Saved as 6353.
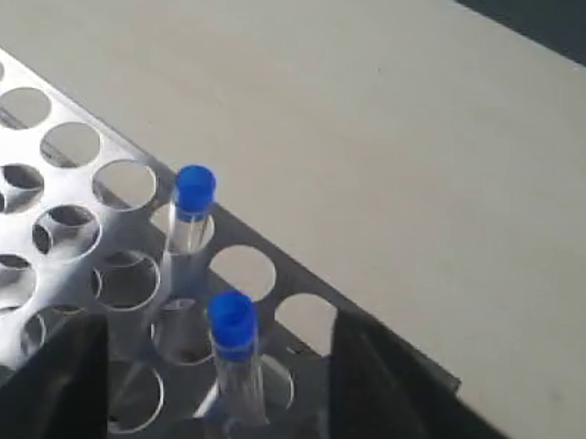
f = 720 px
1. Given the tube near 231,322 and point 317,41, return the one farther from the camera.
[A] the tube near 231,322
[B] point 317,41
B
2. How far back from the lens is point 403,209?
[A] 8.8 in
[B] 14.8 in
B
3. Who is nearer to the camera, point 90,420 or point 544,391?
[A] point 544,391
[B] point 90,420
B
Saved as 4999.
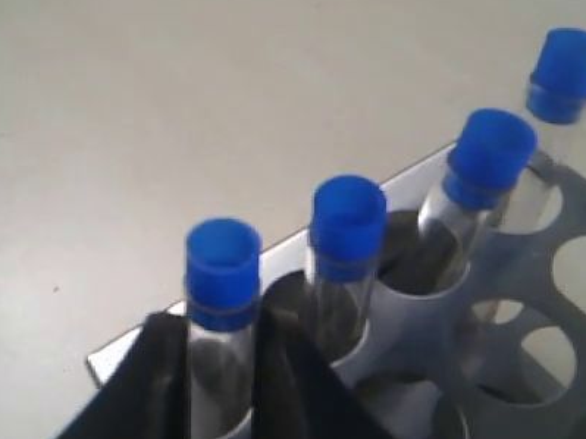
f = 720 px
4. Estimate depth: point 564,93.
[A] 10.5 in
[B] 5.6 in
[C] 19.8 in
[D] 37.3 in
B
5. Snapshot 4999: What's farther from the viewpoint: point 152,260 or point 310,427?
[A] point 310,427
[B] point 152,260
B
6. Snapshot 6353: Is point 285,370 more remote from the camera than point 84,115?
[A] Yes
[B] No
B
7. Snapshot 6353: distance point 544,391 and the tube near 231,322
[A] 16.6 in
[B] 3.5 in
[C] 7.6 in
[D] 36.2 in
C
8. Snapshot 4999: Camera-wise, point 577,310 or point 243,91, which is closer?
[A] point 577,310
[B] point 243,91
A
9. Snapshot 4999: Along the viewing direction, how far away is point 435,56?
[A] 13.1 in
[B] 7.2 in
A
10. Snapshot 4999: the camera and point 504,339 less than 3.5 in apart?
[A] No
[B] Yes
A
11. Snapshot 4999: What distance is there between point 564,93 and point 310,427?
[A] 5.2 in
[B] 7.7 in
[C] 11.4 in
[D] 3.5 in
D
